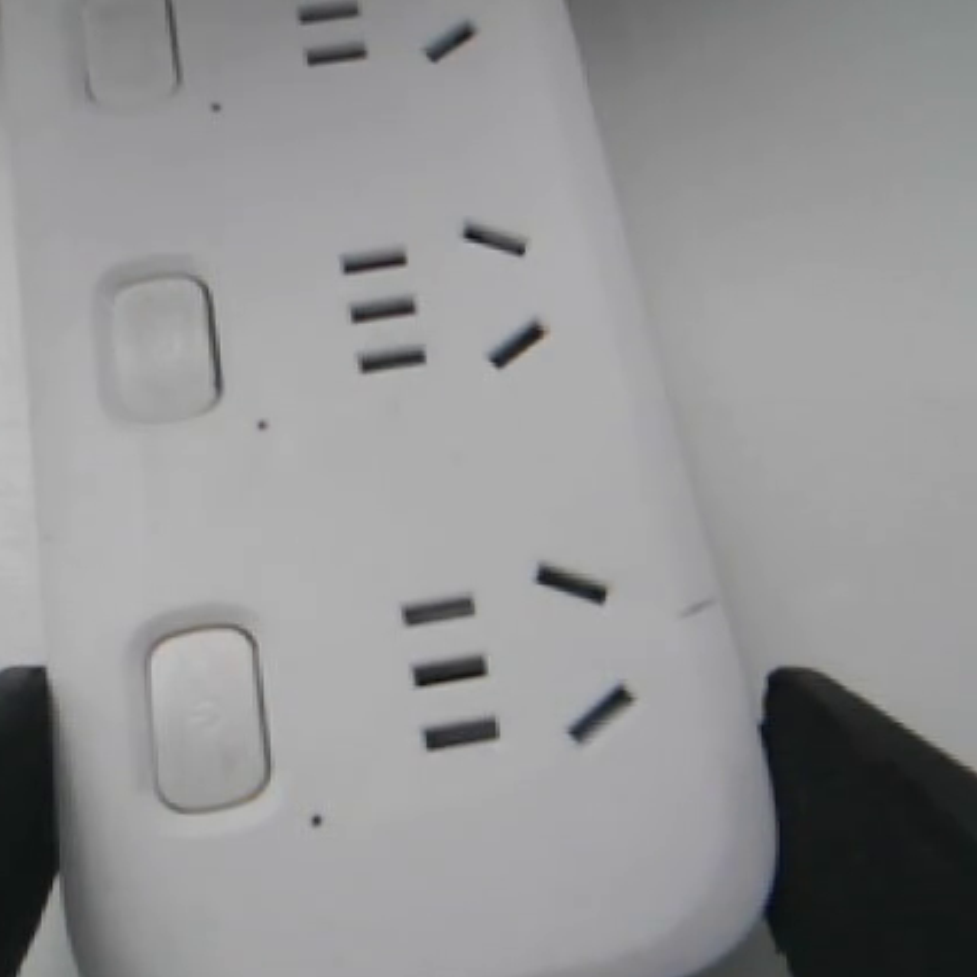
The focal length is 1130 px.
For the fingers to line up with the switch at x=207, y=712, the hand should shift 2 centimeters to the left.
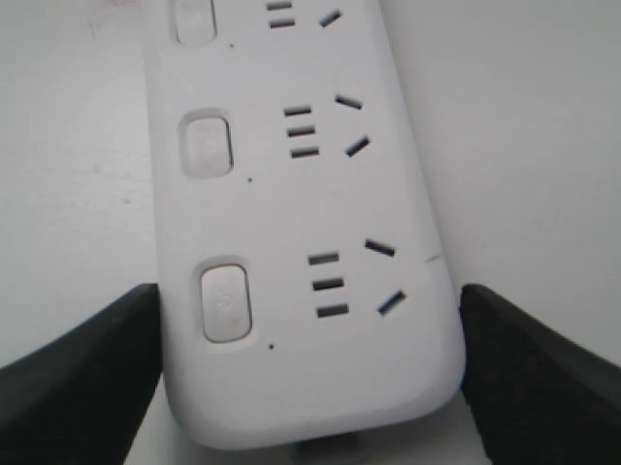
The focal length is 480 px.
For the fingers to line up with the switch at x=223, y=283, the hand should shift 2 centimeters to the left.
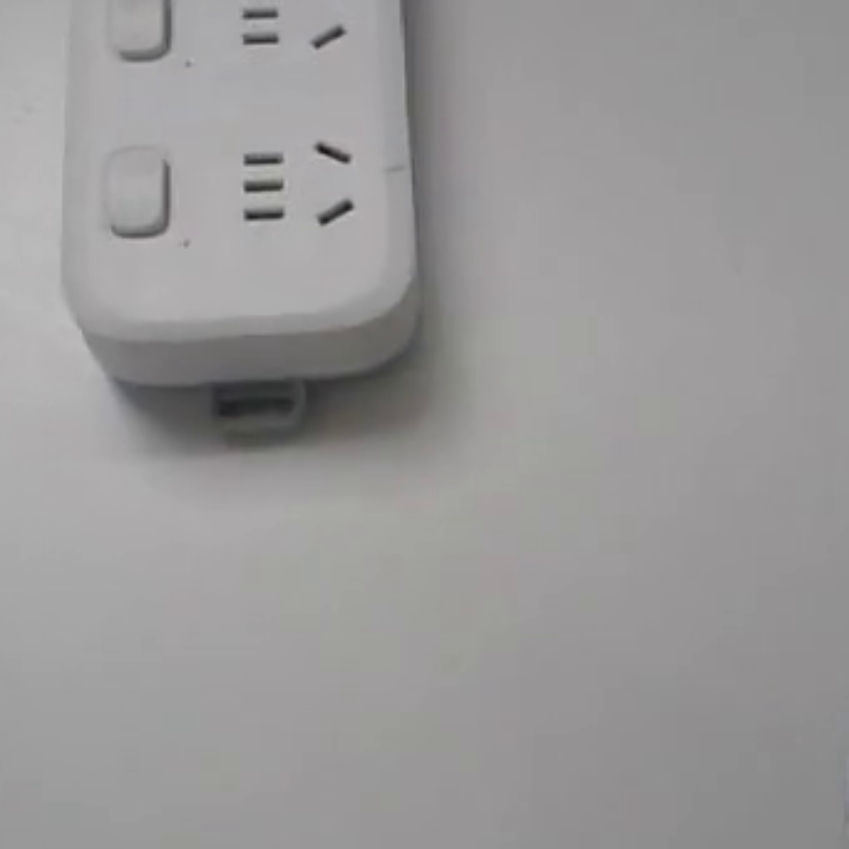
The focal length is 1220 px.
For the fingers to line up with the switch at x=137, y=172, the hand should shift 5 centimeters to the left.
